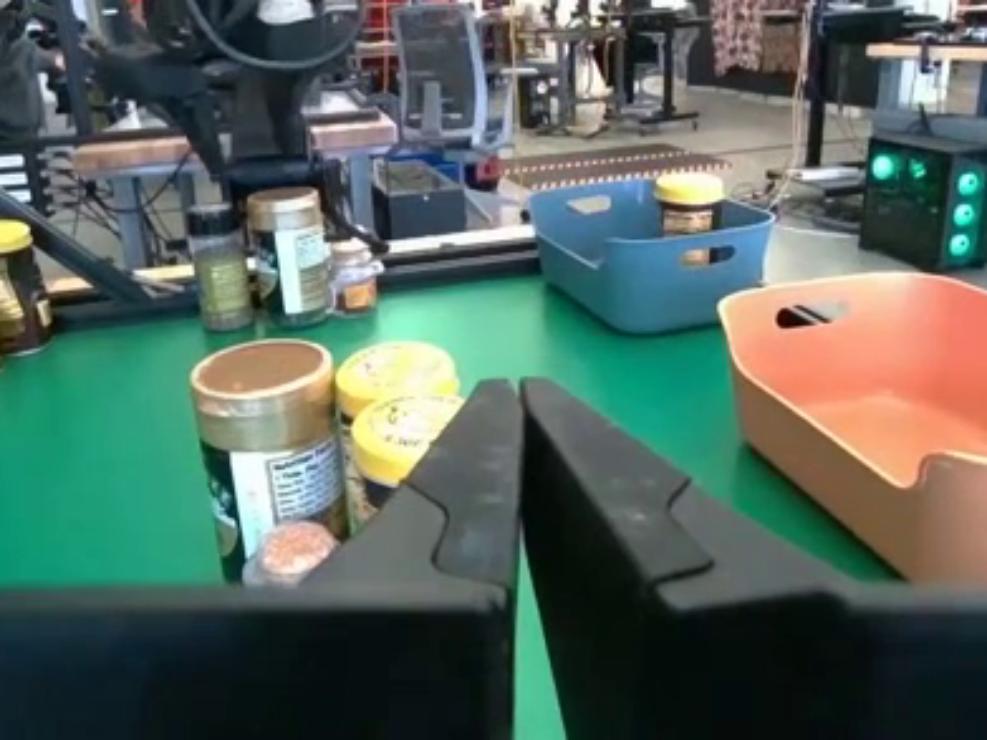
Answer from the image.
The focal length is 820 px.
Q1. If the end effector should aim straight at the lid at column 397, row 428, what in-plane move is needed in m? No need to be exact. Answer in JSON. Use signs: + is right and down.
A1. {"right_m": -0.02, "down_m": 0.10}

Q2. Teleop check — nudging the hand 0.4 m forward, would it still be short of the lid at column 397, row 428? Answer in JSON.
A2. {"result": false}

